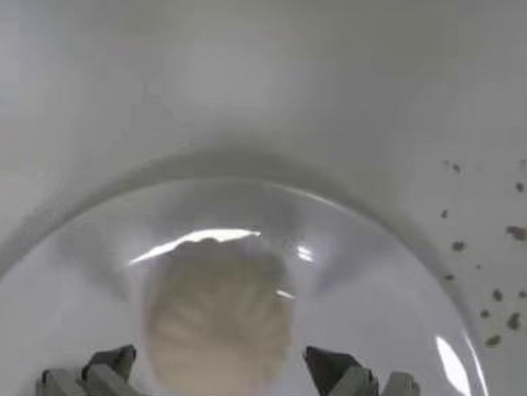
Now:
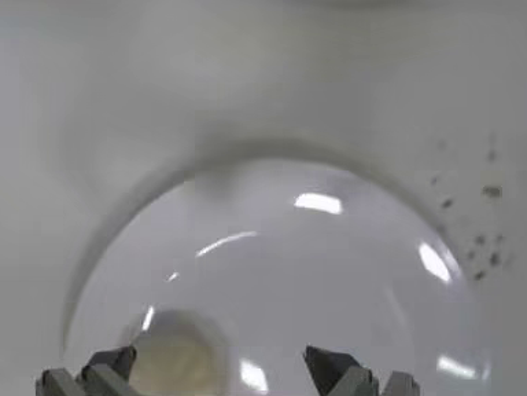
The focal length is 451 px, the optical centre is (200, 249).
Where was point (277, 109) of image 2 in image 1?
[247, 108]
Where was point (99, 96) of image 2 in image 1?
[9, 75]
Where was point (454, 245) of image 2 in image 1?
[464, 300]
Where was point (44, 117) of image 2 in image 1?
out of view
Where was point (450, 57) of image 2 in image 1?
[477, 55]
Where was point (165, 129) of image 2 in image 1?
[95, 125]
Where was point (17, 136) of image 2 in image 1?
out of view
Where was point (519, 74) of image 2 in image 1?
out of view
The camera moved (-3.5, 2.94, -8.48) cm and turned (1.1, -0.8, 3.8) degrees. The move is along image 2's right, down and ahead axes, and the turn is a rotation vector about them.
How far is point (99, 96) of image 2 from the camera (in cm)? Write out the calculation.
Same point in image 1: (9, 75)
Lens distortion: small
Corrected for the turn = (9, 75) rotated by (-1.1, 0.8, -3.8) degrees = (7, 98)
Disparity in x = 7 - 99 = -92 px
Pixels from centre = 7 - 200 = -193 px
Depth = (focal length · move right - pixels from centre · move ahead) / disparity = (451 · (-3.5) - (-193) · (-8.48)) / (-92) = (-1578.5 - 1636.64) / (-92) = -3215.14 / (-92) = 34.9 cm
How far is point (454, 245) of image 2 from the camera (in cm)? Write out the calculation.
Same point in image 1: (464, 300)
Lens distortion: small
Corrected for the turn = (464, 300) rotated by (-1.1, 0.8, -3.8) degrees = (476, 291)
Disparity in y = 291 - 245 = 46 px
Pixels from centre = 291 - 249 = 42 px
Depth = (focal length · move down - pixels from centre · move ahead) / disparity = (451 · 2.94 - 42 · (-8.48)) / 46 = (1325.94 - (-356.16)) / 46 = 1682.1 / 46 = 36.6 cm
